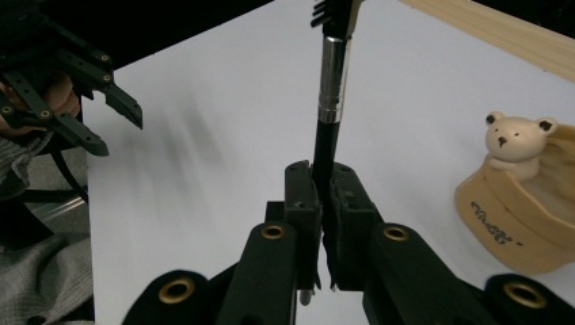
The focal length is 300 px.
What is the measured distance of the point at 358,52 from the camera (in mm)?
393

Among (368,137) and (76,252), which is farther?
(76,252)

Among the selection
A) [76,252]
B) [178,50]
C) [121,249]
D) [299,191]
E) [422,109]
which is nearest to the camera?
[299,191]

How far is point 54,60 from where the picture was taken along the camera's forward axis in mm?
250

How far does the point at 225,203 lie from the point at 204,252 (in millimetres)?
51

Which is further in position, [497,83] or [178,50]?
[178,50]

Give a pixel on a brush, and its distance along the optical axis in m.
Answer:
(328, 87), 0.075 m

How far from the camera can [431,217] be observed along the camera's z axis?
24.2 cm

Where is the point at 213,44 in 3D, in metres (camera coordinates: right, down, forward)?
(-0.121, -0.196, 0.486)

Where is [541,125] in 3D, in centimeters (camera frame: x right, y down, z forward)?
(13.4, -2.0, 15.4)

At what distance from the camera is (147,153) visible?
0.362 metres

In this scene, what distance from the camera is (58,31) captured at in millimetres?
254

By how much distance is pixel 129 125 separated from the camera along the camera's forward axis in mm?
404

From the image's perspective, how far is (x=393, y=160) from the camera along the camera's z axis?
0.924 ft

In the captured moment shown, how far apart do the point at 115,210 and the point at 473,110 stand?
39.0 centimetres

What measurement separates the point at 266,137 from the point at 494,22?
35.9cm

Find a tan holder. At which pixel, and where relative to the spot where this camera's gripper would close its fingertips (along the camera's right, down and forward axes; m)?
(501, 217), offset (0.126, 0.028, 0.072)

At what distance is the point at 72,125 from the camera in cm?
22.7

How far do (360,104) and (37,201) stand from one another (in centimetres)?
137.3
